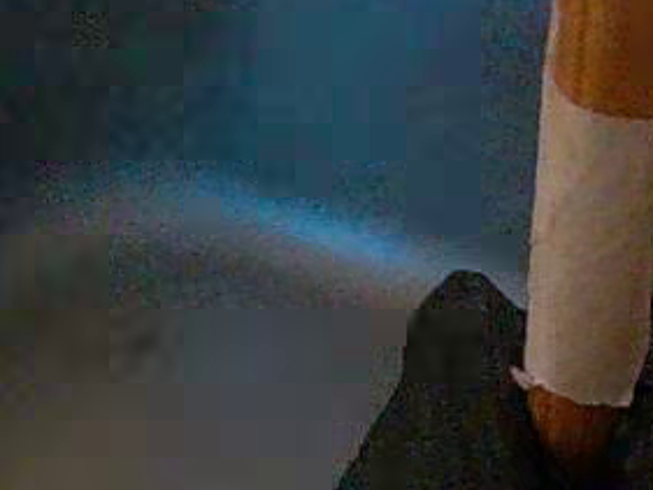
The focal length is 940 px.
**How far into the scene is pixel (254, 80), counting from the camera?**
14.7 inches

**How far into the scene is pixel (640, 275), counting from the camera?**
2.5 inches

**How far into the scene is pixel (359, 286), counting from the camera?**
15.8 inches

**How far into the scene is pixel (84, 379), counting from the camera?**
14.4 inches

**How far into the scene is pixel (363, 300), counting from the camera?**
15.7 inches

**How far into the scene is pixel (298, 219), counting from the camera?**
15.9 inches

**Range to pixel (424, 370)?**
3.0 inches

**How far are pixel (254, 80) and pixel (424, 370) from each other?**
12.2 inches

